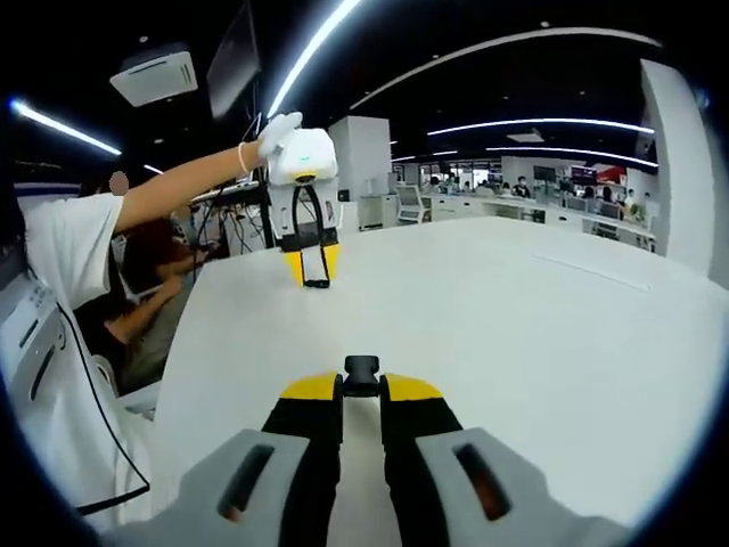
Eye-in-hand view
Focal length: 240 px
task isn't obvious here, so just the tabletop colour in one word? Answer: White
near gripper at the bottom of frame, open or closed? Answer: Nearly closed
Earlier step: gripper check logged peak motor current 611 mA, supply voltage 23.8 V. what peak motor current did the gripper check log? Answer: 611 mA
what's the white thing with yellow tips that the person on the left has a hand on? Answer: It's a hand-held gripper with black and yellow fingers.
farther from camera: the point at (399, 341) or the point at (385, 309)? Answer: The point at (385, 309).
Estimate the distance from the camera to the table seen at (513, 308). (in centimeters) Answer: ~22.6 cm.
